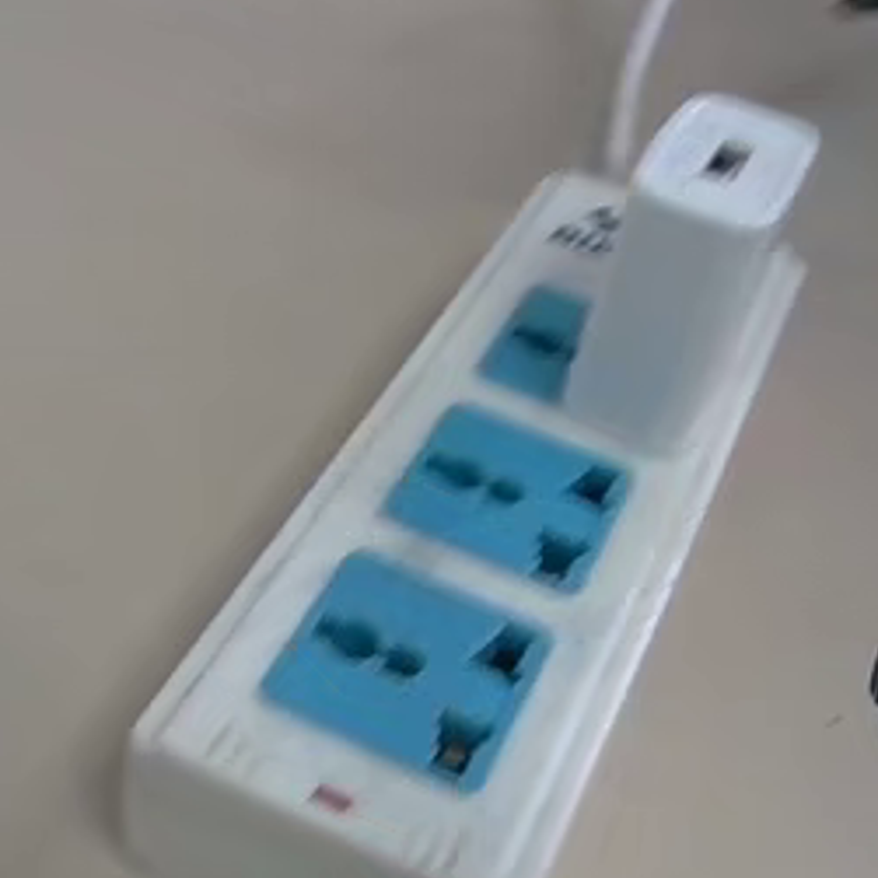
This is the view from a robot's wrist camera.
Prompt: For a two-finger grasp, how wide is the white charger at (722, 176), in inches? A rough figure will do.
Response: Around 1in across.

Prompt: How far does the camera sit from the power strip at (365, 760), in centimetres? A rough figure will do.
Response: Looks like 19cm.

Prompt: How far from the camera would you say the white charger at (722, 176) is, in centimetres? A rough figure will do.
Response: Roughly 21cm from the viewpoint.

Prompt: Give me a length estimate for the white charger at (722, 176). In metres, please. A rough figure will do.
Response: Probably 0.06m.

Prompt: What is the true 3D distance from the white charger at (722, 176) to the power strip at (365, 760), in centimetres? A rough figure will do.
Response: Close to 11cm.

